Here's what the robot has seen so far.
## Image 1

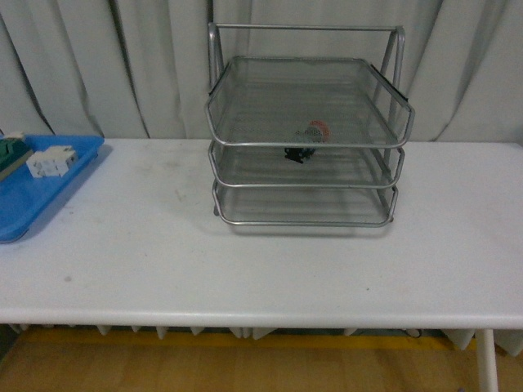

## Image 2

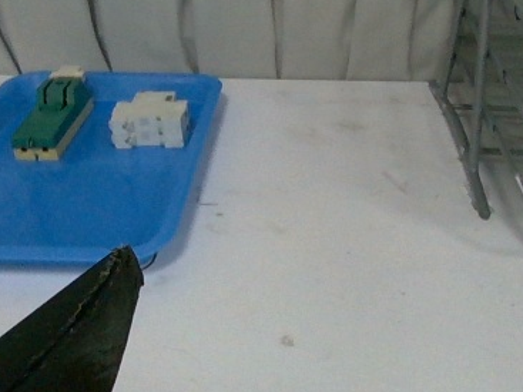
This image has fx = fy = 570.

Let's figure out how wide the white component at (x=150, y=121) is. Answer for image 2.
8.2 cm
